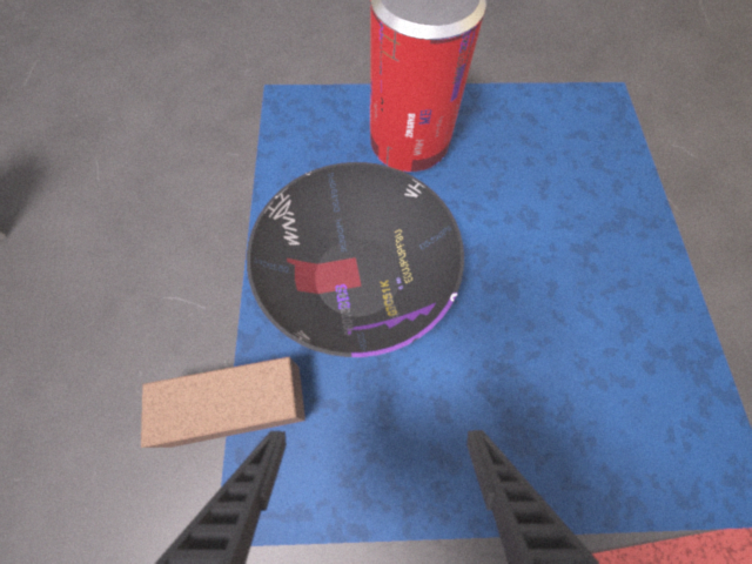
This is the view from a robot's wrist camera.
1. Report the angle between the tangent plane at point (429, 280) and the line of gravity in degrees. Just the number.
42
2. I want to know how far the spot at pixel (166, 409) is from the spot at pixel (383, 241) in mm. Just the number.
173
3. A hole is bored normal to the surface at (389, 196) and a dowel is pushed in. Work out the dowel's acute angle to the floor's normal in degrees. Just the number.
51
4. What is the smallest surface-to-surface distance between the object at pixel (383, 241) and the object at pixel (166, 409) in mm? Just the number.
12
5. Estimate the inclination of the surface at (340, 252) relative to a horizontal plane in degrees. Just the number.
0
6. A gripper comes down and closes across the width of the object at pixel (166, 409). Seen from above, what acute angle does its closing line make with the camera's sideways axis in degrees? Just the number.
77
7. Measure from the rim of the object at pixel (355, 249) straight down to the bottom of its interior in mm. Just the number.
41
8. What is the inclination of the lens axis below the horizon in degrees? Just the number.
67
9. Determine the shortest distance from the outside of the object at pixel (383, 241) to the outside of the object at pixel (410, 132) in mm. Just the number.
32
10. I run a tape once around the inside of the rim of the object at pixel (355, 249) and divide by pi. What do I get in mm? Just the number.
129
